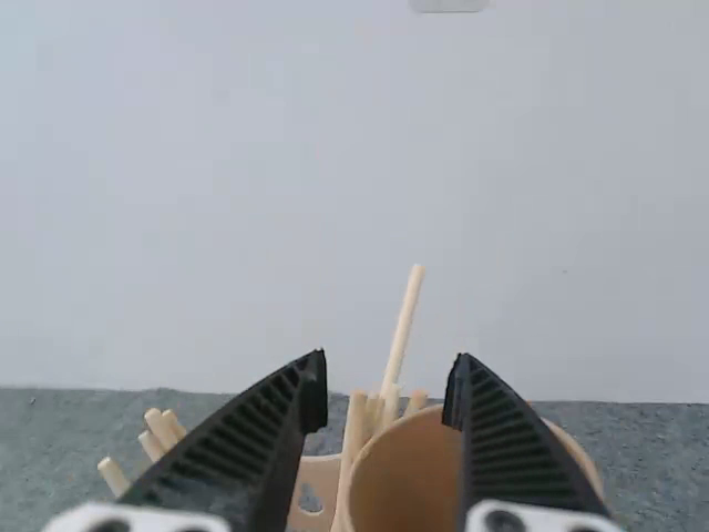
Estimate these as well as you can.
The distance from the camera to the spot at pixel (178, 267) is 46.4 cm.
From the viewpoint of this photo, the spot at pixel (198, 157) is 41.9 cm away.
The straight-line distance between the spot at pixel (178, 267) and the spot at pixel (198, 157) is 10.8 cm.
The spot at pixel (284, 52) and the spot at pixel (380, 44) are 7.3 cm apart.
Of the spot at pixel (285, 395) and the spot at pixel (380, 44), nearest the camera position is the spot at pixel (285, 395).
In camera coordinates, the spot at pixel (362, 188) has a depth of 41.1 cm.
